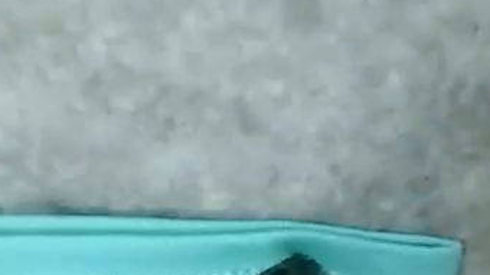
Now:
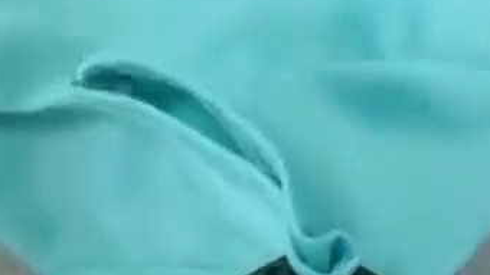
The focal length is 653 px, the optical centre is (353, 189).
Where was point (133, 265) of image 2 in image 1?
out of view
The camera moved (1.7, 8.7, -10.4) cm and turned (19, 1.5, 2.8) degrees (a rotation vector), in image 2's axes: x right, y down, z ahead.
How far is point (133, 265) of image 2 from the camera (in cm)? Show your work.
Same point in image 1: out of view, so can't triangulate
Depth by eye ≈ 21.1 cm
